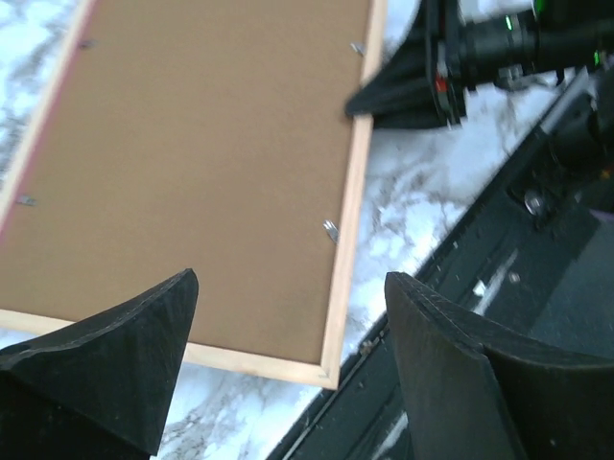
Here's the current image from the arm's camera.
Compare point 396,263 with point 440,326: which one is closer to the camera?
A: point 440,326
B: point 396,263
A: point 440,326
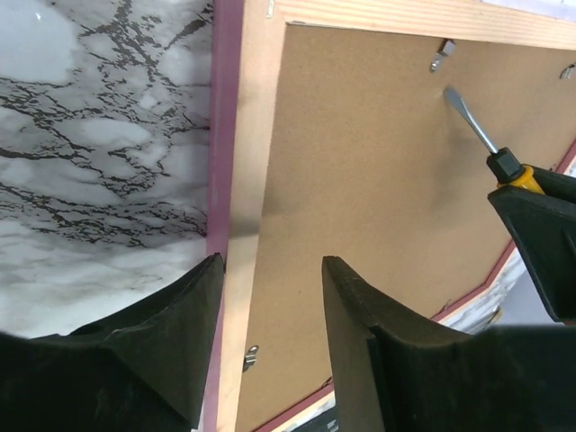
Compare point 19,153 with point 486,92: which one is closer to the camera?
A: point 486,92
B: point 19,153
B: point 19,153
